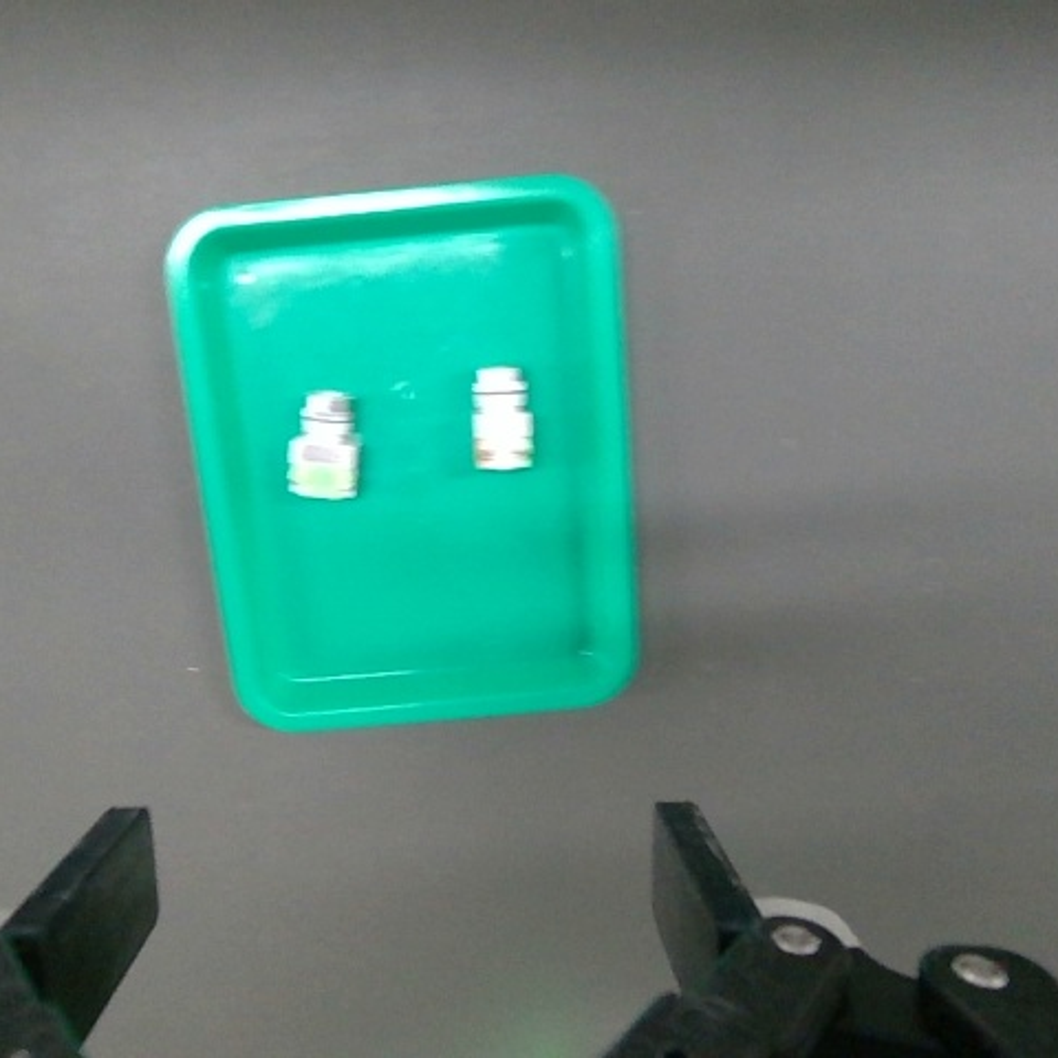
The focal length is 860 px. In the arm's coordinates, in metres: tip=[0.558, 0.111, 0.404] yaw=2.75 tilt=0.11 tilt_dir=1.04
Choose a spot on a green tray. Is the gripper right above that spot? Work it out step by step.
Green tray: pixel (450, 594)
Where the gripper would land: (454, 509)
Error right in the picture ≈ -0.005 m
Error up in the picture ≈ -0.057 m
Picture right, in the arm's axes = (cos(yaw), sin(yaw)) = (cos(2.75), sin(2.75)) = (-0.924, 0.382)
Picture up, in the arm's axes = (-sin(yaw), cos(yaw)) = (-0.382, -0.924)
Move = error right × picture right + error up × picture up = -0.005 × (-0.924, 0.382) + (-0.057) × (-0.382, -0.924) = (0.026, 0.051) m
New position = tip + move = (0.558, 0.111) + (0.026, 0.051) = (0.584, 0.162) m
Distance to move = √(0.026² + 0.051²) = 0.057 m
Lined up (within 0.02 m)? 0.057 ≥ 0.02, so no
